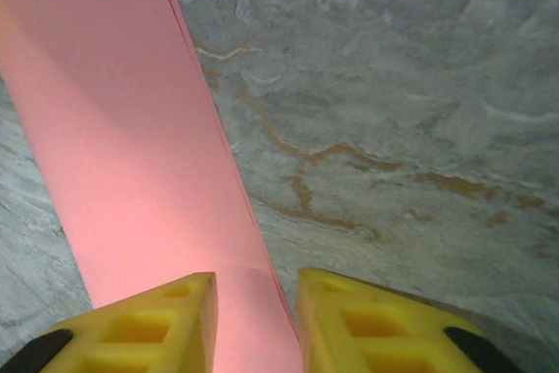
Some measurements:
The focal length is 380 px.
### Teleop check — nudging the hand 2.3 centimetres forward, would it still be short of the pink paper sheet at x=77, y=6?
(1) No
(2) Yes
(2)

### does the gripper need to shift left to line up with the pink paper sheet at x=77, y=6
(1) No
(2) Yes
(2)

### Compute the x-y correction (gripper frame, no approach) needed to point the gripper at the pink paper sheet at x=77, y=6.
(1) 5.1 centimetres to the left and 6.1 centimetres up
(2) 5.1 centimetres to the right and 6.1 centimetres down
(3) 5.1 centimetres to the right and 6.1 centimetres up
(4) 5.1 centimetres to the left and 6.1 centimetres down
(1)

